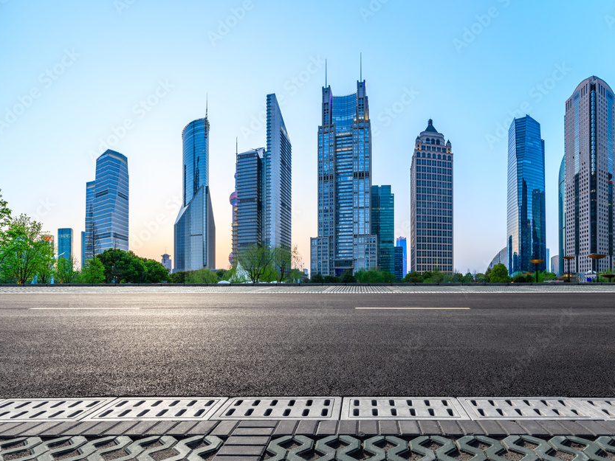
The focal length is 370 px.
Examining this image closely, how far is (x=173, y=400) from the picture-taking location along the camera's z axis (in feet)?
10.8

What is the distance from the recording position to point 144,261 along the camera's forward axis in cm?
7642

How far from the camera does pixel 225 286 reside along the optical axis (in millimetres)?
22172

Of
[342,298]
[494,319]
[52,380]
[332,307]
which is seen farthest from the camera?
[342,298]

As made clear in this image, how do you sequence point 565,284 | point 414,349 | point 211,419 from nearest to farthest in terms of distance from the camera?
point 211,419 < point 414,349 < point 565,284

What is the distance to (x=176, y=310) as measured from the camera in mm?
9160

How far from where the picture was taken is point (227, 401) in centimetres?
323

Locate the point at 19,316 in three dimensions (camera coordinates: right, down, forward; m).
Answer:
(-6.02, 1.82, 8.10)

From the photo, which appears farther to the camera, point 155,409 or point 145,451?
point 155,409

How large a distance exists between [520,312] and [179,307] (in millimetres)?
8305

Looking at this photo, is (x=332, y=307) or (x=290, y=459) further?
(x=332, y=307)

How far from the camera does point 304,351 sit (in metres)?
4.85

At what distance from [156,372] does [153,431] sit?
5.35 ft

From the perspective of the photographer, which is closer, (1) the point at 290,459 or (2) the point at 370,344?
(1) the point at 290,459

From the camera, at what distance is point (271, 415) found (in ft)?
9.51

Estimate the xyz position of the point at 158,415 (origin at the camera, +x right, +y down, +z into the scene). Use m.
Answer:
(-1.16, 1.46, 2.97)

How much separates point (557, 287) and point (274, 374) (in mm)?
18177

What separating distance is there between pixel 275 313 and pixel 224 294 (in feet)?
22.8

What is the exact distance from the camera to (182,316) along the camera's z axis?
26.5ft

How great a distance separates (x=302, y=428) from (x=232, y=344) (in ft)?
9.47

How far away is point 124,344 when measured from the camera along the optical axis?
5.46 meters

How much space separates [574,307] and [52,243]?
40.9 metres

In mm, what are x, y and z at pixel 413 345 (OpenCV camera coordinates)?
(1467, 1599, 5059)
